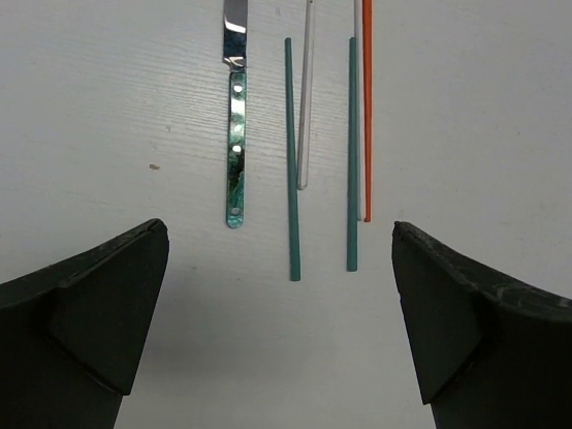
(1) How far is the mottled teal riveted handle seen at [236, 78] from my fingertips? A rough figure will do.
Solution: about 18 cm
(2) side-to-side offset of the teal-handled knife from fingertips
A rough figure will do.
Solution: 4 cm to the left
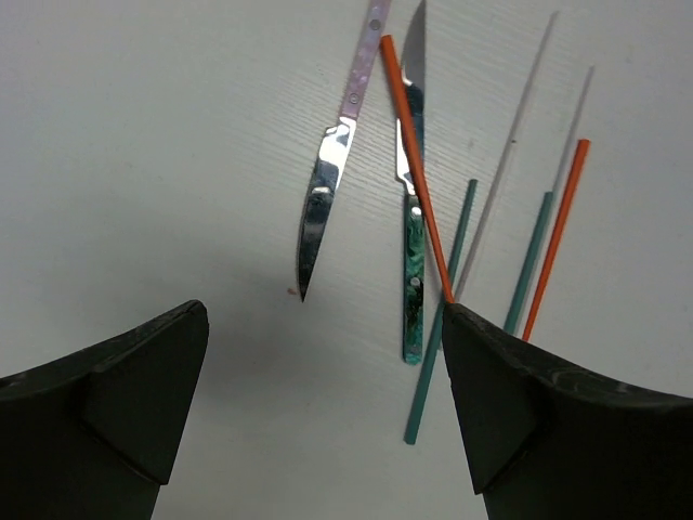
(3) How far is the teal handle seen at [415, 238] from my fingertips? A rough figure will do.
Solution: about 14 cm
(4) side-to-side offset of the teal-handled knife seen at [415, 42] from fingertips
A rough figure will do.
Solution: 5 cm to the right
